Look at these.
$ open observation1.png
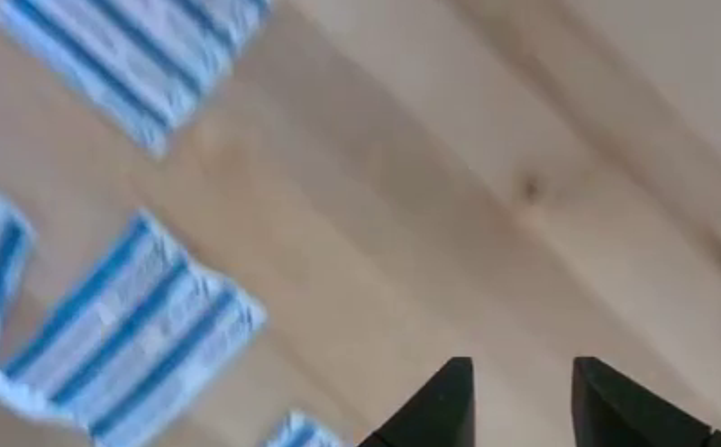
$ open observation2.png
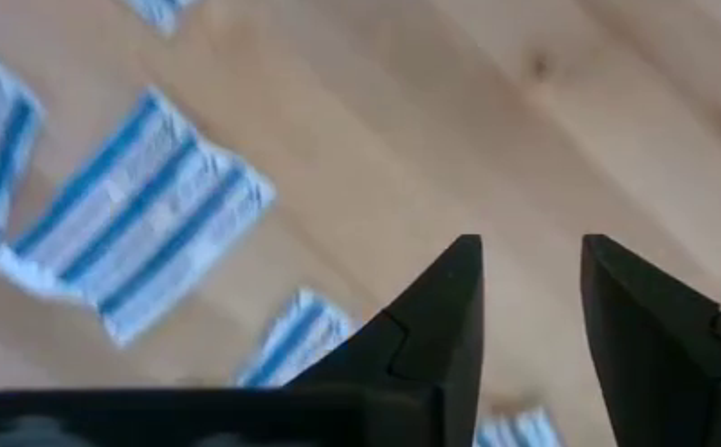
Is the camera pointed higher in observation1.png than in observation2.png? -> yes
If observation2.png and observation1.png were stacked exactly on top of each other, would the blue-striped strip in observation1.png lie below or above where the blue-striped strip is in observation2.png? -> below
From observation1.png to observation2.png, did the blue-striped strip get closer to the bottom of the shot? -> no
